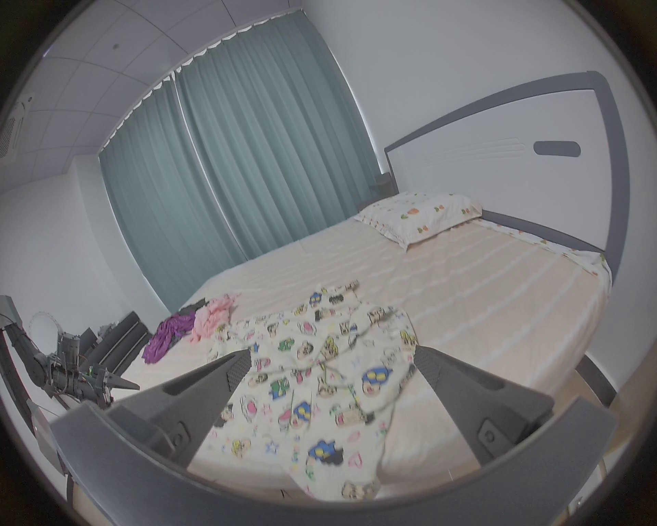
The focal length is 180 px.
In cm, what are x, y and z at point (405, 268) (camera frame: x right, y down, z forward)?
(24.0, 1.6, 52.4)

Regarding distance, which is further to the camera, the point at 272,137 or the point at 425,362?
the point at 272,137

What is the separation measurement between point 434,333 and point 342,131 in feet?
6.03

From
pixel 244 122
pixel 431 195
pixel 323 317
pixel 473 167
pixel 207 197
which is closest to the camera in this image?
pixel 323 317

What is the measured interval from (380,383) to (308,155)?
5.876ft

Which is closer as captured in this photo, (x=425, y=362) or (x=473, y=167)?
(x=425, y=362)

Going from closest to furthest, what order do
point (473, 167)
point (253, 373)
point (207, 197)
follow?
point (253, 373), point (473, 167), point (207, 197)

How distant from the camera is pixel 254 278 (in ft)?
3.40

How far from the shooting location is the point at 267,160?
150.4 cm

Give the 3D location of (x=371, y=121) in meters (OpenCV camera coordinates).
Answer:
(0.382, -1.256, 1.287)

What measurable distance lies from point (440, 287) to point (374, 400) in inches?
12.15

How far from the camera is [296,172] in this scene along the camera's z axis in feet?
5.17

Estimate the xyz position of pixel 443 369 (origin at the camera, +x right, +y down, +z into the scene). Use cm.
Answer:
(5.2, 4.8, 6.4)

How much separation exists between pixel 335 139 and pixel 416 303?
1.71 meters

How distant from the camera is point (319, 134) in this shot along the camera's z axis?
57.35 inches

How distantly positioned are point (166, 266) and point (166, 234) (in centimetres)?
44.1

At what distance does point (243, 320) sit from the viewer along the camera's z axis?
2.014 feet

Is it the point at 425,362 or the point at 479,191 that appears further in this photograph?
the point at 479,191

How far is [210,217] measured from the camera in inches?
64.74

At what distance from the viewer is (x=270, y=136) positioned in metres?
1.41

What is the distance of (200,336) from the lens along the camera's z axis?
0.61 metres

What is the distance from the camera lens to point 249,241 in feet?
5.88

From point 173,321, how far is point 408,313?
1.03 m
